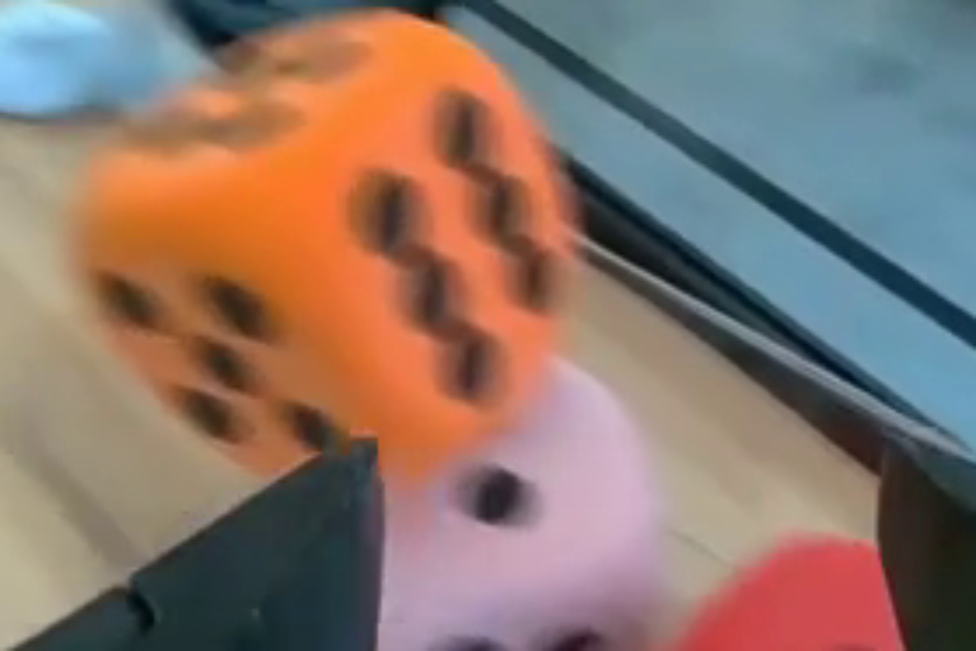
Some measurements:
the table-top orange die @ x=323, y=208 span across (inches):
4.0
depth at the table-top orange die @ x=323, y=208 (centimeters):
20.8
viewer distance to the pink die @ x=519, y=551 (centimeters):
26.2
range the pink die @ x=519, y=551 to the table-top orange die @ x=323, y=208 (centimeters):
9.9
